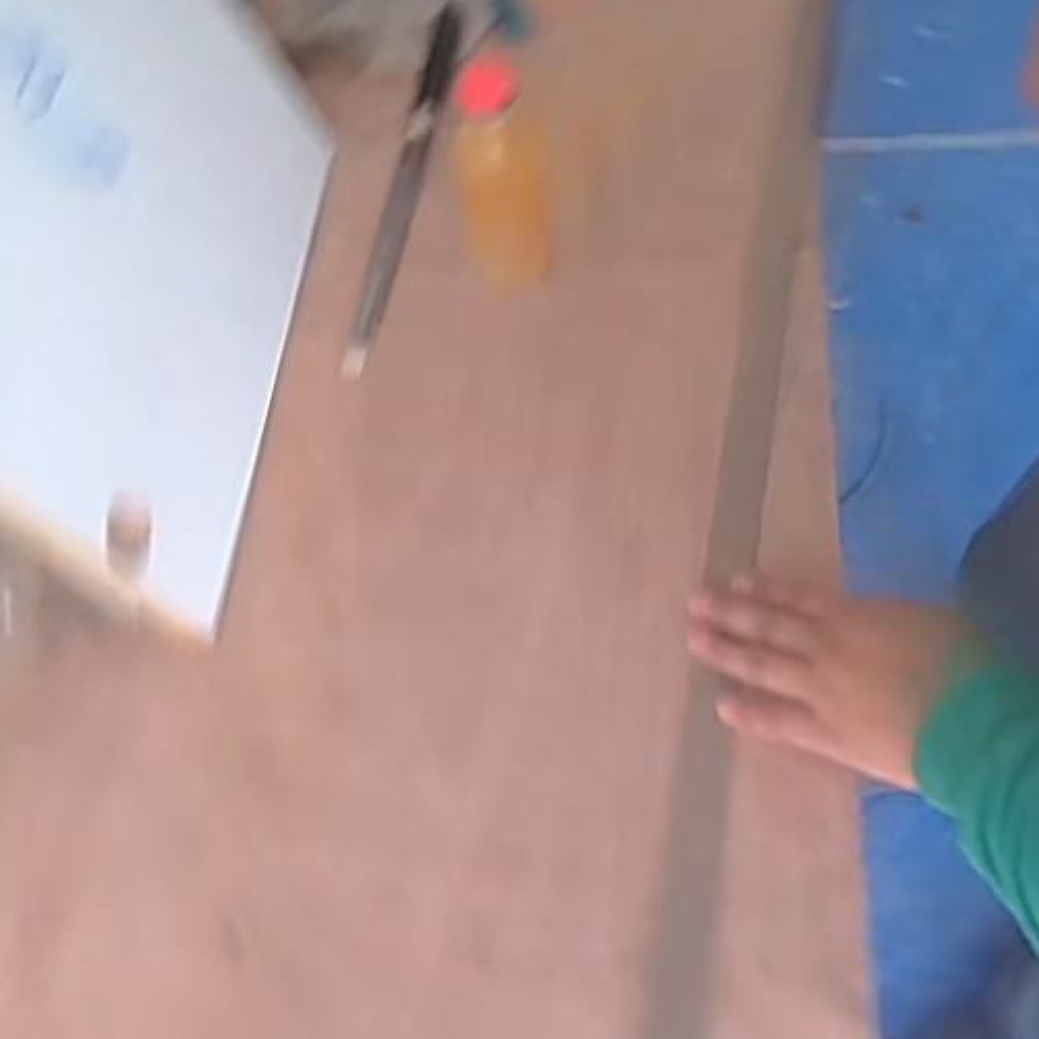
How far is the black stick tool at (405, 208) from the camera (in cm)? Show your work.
Edges: (456, 3), (353, 377)
True span across the view ≈ 28.1 cm
Span in the image = √((456 - 353)² + (377 - 3)²) = 388 px
Focal length ≈ 1180 px
Distance from the camera = focal length · true span / span in the image = 1180 · 28.1 / 388 = 85.5 cm
